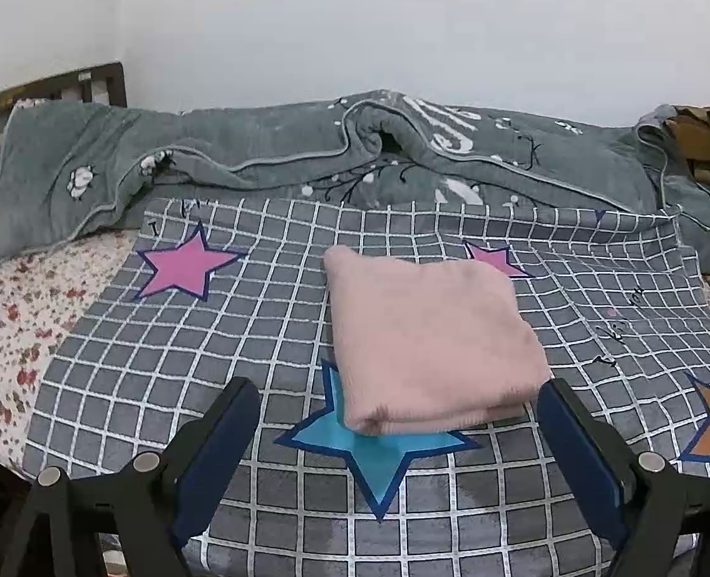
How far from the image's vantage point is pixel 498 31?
0.793 metres

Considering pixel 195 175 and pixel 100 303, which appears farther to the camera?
pixel 195 175

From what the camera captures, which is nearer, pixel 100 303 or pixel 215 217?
pixel 100 303

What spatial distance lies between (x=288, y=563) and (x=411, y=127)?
0.659 m

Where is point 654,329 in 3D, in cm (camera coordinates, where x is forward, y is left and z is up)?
(42.9, -42.6, -6.4)

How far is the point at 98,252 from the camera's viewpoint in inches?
23.51

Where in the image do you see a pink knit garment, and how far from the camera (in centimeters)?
(429, 337), 35.7 centimeters

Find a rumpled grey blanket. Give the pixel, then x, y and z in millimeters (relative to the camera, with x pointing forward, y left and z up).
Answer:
(341,156), at (666, 27, 237)

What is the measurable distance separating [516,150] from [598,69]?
491mm

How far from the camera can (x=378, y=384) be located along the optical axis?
1.027ft

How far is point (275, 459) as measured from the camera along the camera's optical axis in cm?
31.0

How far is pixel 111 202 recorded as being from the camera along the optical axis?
622 mm

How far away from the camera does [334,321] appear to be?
39.2 cm

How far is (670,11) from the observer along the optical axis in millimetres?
623

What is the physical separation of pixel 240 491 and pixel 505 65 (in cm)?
105.9

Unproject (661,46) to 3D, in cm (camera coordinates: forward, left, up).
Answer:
(69.5, -88.6, 72.5)

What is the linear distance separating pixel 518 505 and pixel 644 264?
57.0 centimetres

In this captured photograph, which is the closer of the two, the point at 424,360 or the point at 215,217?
the point at 424,360

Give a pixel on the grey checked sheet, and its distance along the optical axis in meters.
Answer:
(216, 343), 0.418 meters

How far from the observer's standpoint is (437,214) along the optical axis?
0.639 m
